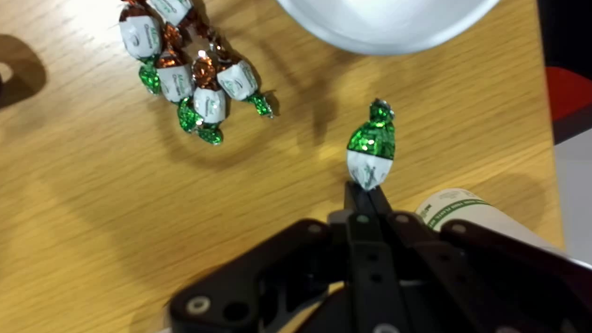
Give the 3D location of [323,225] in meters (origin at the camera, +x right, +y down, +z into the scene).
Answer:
(0.010, 0.021, 0.122)

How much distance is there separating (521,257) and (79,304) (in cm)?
32.1

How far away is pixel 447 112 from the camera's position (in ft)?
0.823

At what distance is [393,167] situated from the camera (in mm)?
266

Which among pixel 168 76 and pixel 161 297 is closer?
pixel 168 76

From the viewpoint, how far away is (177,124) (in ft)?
0.758

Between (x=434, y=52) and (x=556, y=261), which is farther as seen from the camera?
(x=434, y=52)

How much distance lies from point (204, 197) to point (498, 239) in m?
0.197

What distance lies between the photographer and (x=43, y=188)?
9.45 inches

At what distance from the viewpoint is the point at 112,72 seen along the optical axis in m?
0.213

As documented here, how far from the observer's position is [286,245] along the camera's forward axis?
0.360 ft

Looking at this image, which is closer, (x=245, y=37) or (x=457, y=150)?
(x=245, y=37)

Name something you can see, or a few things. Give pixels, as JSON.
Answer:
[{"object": "paper cup", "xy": [469, 215]}, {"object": "sweet", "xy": [370, 143]}, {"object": "mug", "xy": [389, 24]}]

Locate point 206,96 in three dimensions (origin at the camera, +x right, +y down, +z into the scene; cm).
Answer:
(-5.5, -4.3, 21.1)

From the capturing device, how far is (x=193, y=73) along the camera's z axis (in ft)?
0.693

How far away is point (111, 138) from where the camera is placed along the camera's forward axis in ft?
0.756

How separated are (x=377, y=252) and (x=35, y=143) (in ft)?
0.769

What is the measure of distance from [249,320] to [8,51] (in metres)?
0.220
